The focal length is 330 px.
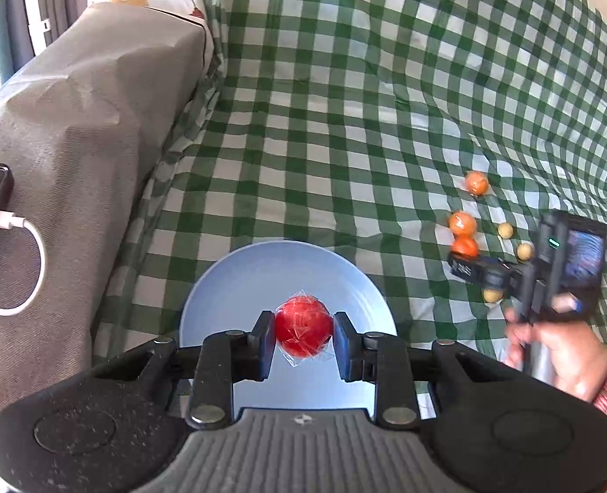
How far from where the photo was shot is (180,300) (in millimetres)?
295

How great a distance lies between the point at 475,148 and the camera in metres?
0.509

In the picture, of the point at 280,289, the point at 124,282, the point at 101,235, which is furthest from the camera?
the point at 280,289

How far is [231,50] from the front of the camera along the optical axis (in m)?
0.470

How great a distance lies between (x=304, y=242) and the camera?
14.36 inches

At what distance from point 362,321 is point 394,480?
277mm

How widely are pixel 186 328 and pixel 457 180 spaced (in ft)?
1.515

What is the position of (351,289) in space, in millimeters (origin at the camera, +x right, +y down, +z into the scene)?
(49, 43, 328)

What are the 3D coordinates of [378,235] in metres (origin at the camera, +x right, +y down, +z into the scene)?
(0.092, -0.013, 0.393)

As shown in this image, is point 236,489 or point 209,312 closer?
point 236,489

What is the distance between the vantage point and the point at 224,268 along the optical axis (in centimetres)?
30.1

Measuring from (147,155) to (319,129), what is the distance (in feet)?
0.879

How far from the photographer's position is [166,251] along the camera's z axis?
1.044 feet

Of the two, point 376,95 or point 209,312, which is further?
point 376,95

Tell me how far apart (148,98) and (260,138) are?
18.6cm

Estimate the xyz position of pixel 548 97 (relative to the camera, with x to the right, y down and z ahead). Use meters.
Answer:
(0.552, -0.331, 0.521)

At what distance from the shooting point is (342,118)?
501 millimetres

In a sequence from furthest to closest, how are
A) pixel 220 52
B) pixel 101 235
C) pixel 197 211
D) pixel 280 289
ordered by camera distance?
pixel 220 52 → pixel 197 211 → pixel 280 289 → pixel 101 235

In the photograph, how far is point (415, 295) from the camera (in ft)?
1.180

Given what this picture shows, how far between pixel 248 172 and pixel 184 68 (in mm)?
158

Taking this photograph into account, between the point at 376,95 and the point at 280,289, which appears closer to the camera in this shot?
the point at 280,289

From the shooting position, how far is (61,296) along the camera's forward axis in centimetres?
16.9

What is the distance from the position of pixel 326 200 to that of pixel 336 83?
0.795 ft
